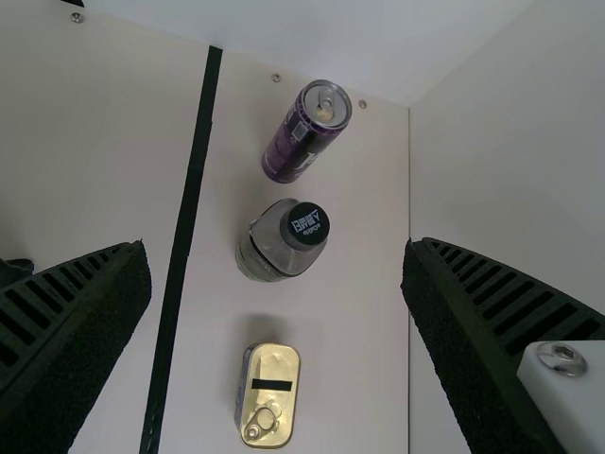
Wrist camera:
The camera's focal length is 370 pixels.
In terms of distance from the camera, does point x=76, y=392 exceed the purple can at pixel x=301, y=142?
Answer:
nope
